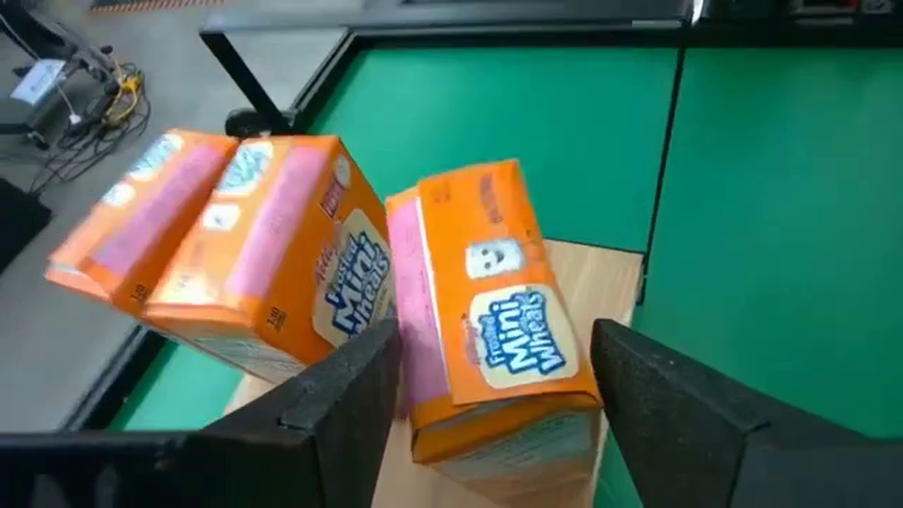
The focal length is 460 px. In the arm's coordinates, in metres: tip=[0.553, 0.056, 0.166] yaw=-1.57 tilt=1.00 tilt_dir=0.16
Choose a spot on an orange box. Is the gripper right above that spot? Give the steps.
Orange box: at (274, 288)
Spot straight below the gripper: (497, 338)
Error right in the picture ≈ -0.062 m
Error up in the picture ≈ 0.020 m
Picture right, in the arm's axes = (cos(yaw), sin(yaw)) = (cos(-1.57), sin(-1.57)) = (0.001, -1.000)
Picture up, in the arm's axes = (-sin(yaw), cos(yaw)) = (1.000, 0.001)
Move = error right × picture right + error up × picture up = -0.062 × (0.001, -1.000) + 0.020 × (1.000, 0.001) = (0.020, 0.062) m
Goal = tip + move = (0.553, 0.056) + (0.020, 0.062) = (0.573, 0.118) m
Distance to move = √(0.020² + 0.062²) = 0.065 m
Lined up (within 0.02 m)? 0.065 ≥ 0.02, so no
